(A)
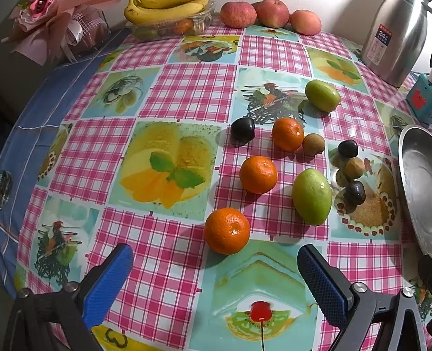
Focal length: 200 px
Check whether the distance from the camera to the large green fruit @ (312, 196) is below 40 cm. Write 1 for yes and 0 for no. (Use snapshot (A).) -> 1
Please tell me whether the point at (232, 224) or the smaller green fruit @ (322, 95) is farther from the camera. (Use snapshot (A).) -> the smaller green fruit @ (322, 95)
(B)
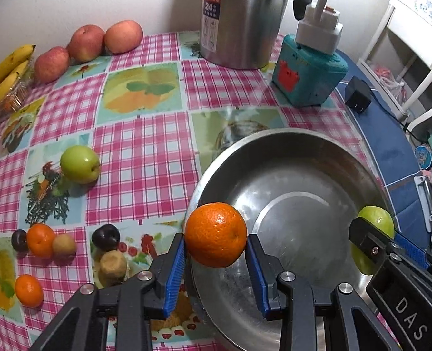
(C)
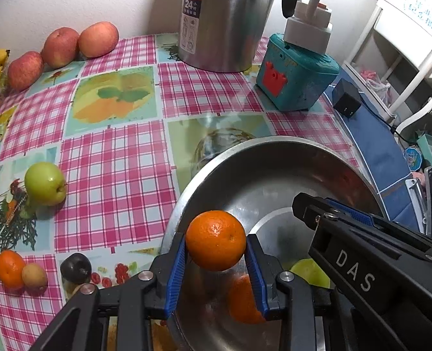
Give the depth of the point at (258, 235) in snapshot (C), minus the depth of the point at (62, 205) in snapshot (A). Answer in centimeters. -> -4.0 cm
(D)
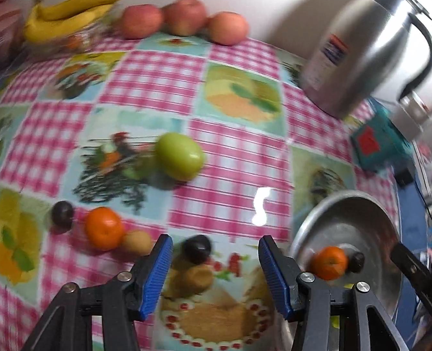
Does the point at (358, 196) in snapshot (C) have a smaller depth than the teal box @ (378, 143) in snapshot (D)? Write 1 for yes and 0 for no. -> 1
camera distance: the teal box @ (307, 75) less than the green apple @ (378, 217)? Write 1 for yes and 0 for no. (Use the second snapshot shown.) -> 0
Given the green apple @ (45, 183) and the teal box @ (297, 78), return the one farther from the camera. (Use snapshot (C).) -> the teal box
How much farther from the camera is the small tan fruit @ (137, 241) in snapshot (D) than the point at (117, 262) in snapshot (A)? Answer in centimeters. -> 5.3 cm
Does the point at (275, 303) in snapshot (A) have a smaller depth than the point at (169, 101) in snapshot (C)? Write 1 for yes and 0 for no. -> 1
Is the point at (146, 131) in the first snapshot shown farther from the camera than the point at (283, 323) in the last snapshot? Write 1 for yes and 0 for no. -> 1
